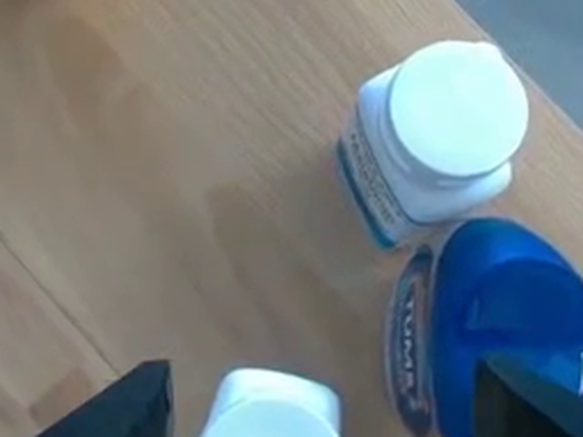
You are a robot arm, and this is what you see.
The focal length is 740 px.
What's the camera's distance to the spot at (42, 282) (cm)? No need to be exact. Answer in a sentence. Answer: The estimated depth of the spot at (42, 282) from the camera is 27 cm.
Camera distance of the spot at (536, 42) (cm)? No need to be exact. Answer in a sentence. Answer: In camera coordinates, the spot at (536, 42) has a depth of 143 cm.
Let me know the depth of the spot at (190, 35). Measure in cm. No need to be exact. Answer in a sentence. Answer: In camera coordinates, the spot at (190, 35) has a depth of 30 cm.
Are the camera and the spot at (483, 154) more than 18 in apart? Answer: no
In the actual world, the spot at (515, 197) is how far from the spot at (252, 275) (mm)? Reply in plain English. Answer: Straight-line distance, the spot at (515, 197) to the spot at (252, 275): 106 mm.
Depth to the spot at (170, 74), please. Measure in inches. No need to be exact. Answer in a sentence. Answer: Seen from the camera, the spot at (170, 74) lies at a depth of 11 in.
